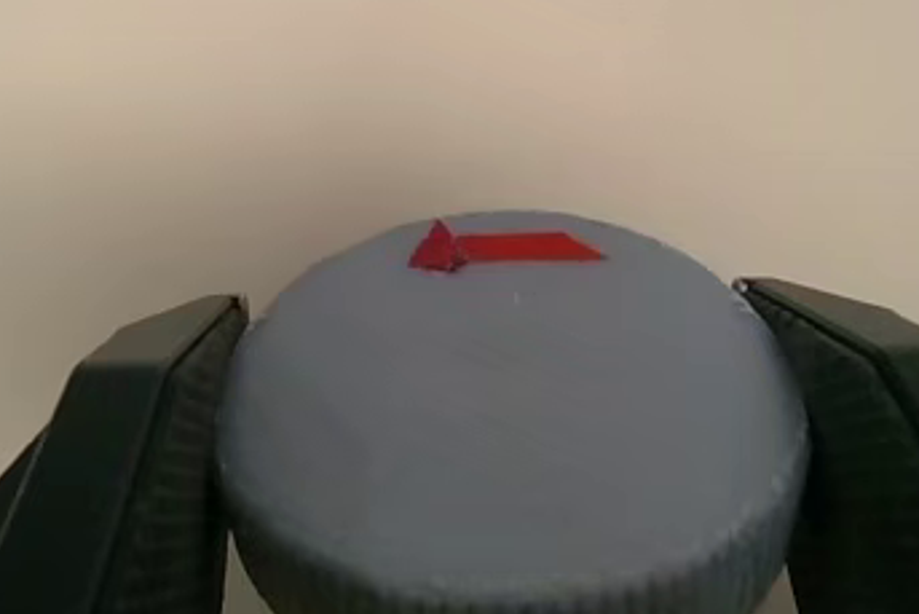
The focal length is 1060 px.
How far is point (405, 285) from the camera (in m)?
0.093
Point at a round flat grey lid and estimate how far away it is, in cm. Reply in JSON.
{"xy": [507, 433], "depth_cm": 7.7}
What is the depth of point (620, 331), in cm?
8.6
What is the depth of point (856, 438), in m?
0.075
